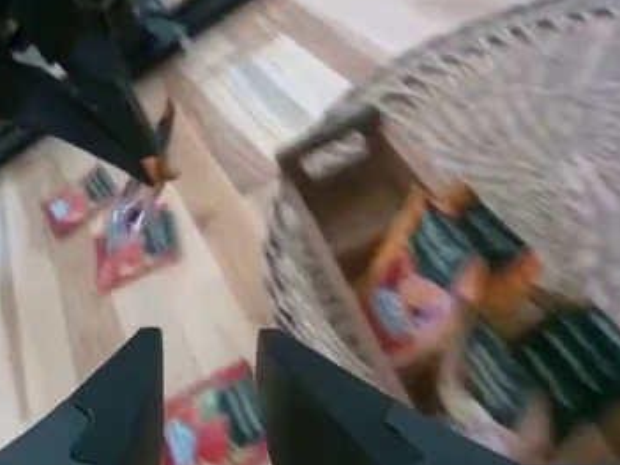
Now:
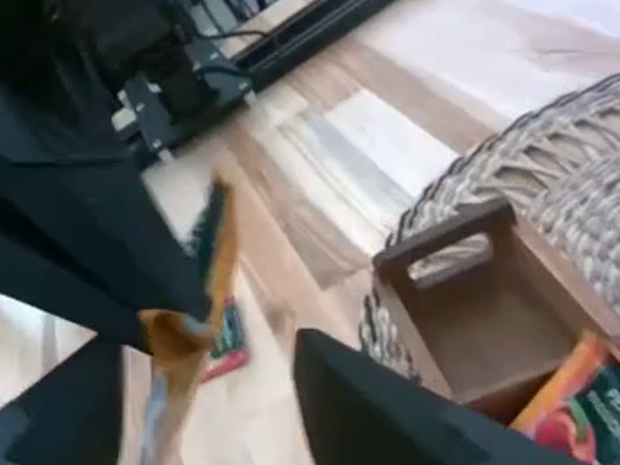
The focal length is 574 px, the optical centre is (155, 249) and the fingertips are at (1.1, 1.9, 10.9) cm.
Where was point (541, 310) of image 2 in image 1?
[395, 188]
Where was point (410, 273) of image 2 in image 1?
[303, 163]
